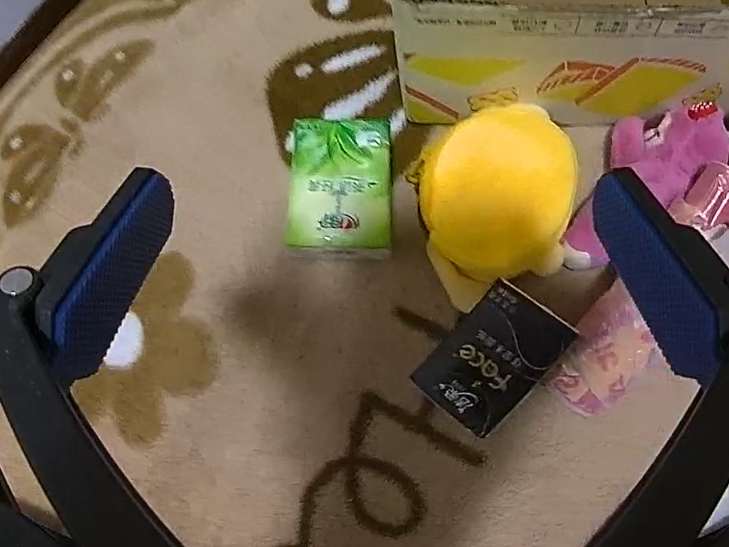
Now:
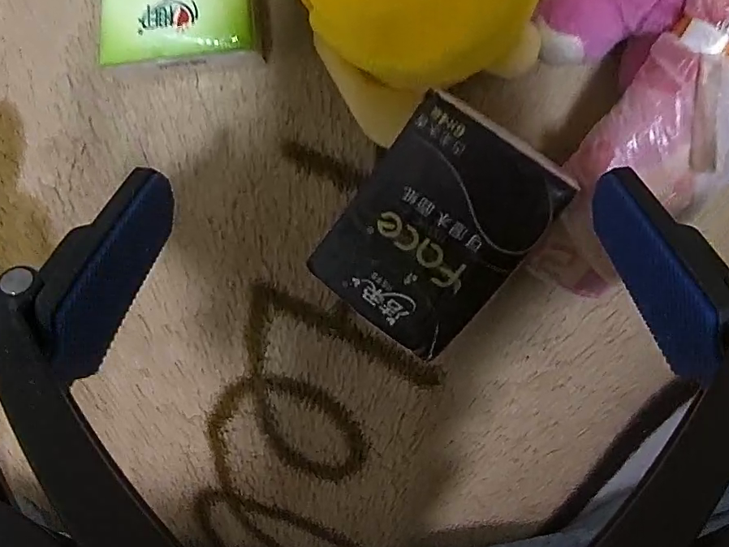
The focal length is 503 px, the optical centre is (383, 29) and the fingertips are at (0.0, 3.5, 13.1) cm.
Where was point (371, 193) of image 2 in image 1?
[456, 336]
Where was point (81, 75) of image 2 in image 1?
[253, 248]
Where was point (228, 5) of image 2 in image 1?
[377, 220]
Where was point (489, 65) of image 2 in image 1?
[533, 267]
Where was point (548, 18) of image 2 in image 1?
[570, 241]
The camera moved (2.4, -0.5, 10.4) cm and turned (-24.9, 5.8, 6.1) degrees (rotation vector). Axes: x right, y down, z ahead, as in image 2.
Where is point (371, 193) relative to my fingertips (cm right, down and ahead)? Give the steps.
Match in image 1: (456, 336)
Lens distortion: too large to triangulate
Depth by eye ≈ 12.4 cm
Right of the camera ≈ -0.3 cm
Down from the camera ≈ 4.2 cm
Offset = (right, down, depth) − fingertips = (-0.3, 4.2, 12.4) − (0.0, 3.5, 13.1) = (-0.3, 0.7, -0.7) cm
Between the fingers? yes
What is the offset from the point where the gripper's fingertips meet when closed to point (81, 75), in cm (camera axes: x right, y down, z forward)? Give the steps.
Match in image 1: (253, 248)
Lens distortion: too large to triangulate
Depth by eye ≈ 16.7 cm
Right of the camera ≈ -11.6 cm
Down from the camera ≈ 1.8 cm
Offset = (right, down, depth) − fingertips = (-11.6, 1.8, 16.7) − (0.0, 3.5, 13.1) = (-11.6, -1.7, 3.6) cm
Between the fingers? no
